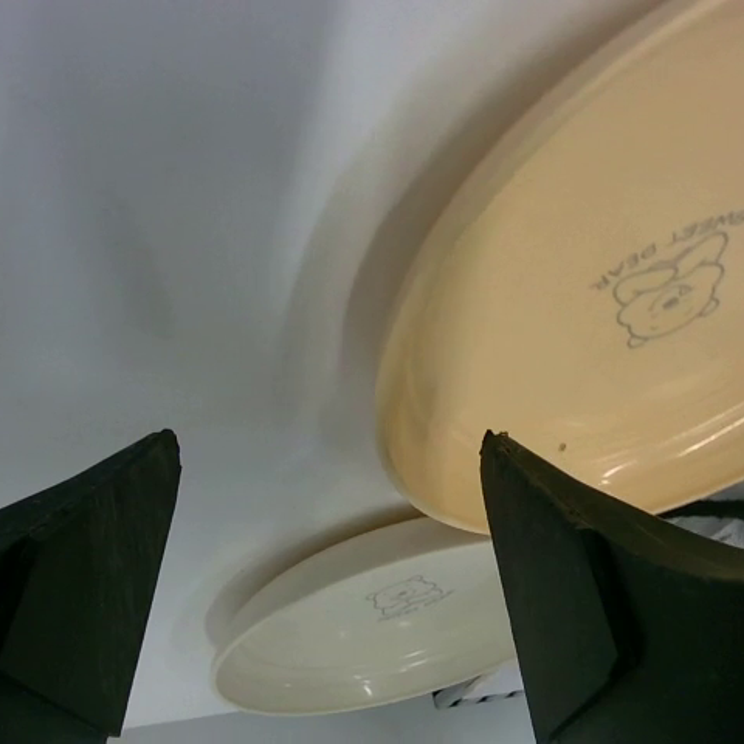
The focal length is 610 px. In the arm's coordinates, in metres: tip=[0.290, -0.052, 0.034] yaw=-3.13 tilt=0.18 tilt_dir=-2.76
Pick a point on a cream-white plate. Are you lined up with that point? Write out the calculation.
Cream-white plate: at (392, 616)
Spot straight below the gripper: (311, 358)
Error right in the picture ~ 0.032 m
Error up in the picture ~ -0.198 m
Picture right, in the arm's axes = (cos(yaw), sin(yaw)) = (cos(-3.13), sin(-3.13)) = (-1.000, -0.012)
Picture up, in the arm's axes = (-sin(yaw), cos(yaw)) = (0.012, -1.000)
Move = error right * picture right + error up * picture up = 0.032 * (-1.000, -0.012) + (-0.198) * (0.012, -1.000) = (-0.034, 0.198) m
Goal = tip + move = (0.290, -0.052) + (-0.034, 0.198) = (0.256, 0.146) m
Distance to move = sqrt((-0.034)**2 + 0.198**2) = 0.201 m
Lined up (within 0.02 m)? 0.201 >= 0.02, so no
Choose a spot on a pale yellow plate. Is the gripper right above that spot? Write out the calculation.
Pale yellow plate: at (623, 303)
Spot straight below the gripper: (311, 358)
Error right in the picture ~ 0.093 m
Error up in the picture ~ 0.006 m
Picture right, in the arm's axes = (cos(yaw), sin(yaw)) = (cos(-3.13), sin(-3.13)) = (-1.000, -0.012)
Picture up, in the arm's axes = (-sin(yaw), cos(yaw)) = (0.012, -1.000)
Move = error right * picture right + error up * picture up = 0.093 * (-1.000, -0.012) + 0.006 * (0.012, -1.000) = (-0.093, -0.007) m
Goal = tip + move = (0.290, -0.052) + (-0.093, -0.007) = (0.197, -0.059) m
Distance to move = sqrt((-0.093)**2 + (-0.007)**2) = 0.093 m
Lined up (within 0.02 m)? 0.093 >= 0.02, so no
